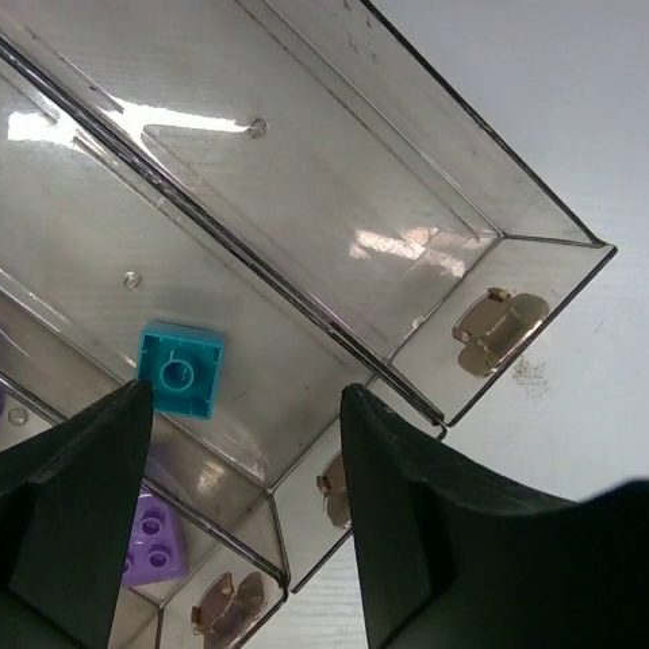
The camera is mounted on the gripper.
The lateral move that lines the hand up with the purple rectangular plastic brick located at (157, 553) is 0.038 m left.
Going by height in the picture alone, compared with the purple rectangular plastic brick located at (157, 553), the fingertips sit higher.
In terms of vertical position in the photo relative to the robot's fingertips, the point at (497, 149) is further up.
